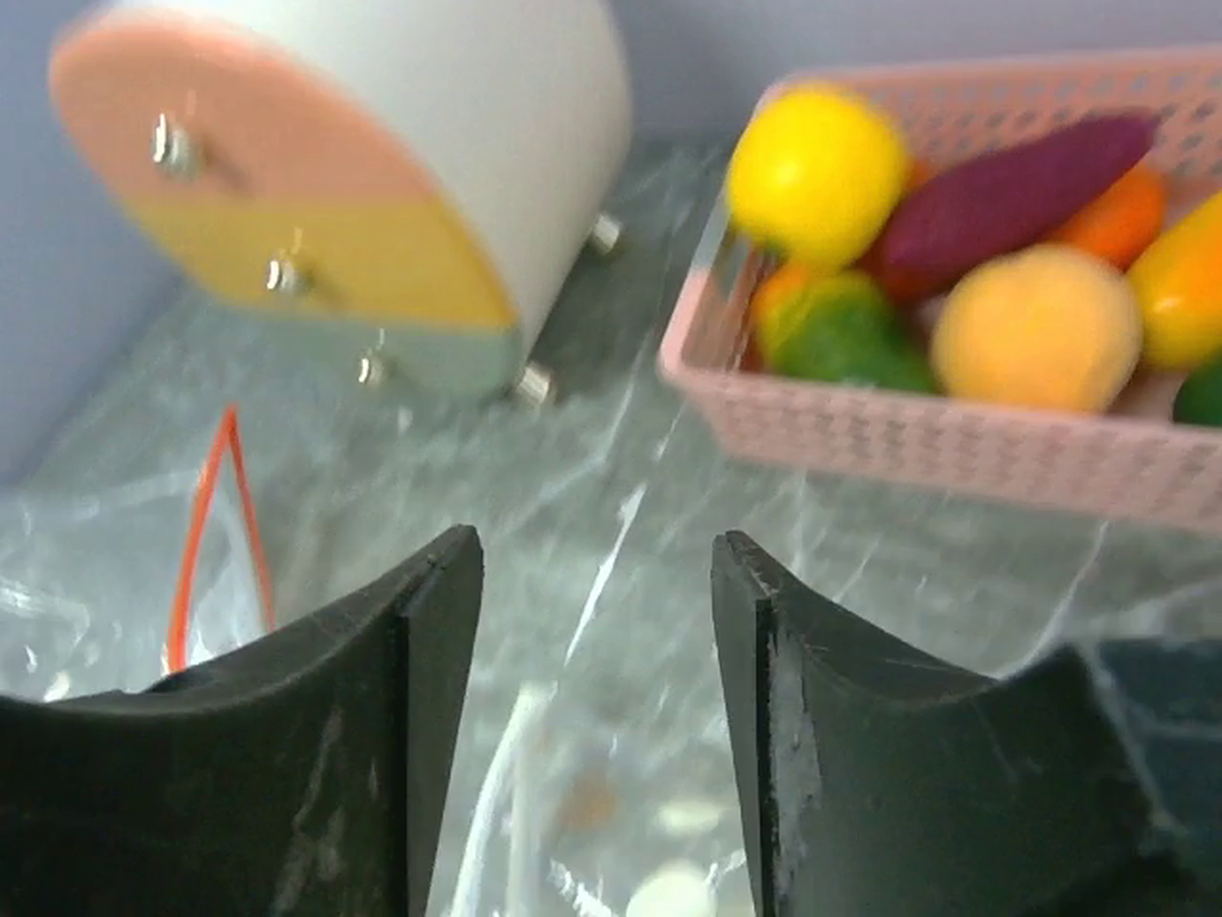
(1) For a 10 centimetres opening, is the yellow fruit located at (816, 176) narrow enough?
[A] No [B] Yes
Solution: B
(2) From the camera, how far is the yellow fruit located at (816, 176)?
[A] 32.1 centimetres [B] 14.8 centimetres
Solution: A
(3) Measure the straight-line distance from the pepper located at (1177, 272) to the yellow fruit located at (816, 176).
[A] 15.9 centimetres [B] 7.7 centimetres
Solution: A
